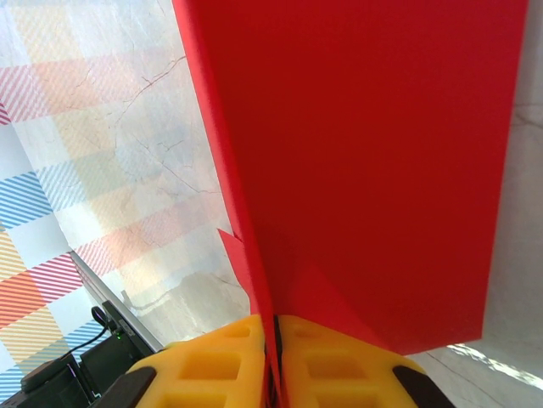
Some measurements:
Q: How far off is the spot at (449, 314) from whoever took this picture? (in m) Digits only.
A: 0.077
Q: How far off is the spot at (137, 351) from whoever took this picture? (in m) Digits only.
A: 0.450
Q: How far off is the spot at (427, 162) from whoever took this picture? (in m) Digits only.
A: 0.063
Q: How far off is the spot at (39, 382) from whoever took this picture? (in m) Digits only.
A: 0.387
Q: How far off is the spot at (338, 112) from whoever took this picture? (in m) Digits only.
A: 0.063
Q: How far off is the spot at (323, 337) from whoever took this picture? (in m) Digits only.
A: 0.072
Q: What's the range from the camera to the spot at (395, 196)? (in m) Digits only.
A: 0.068
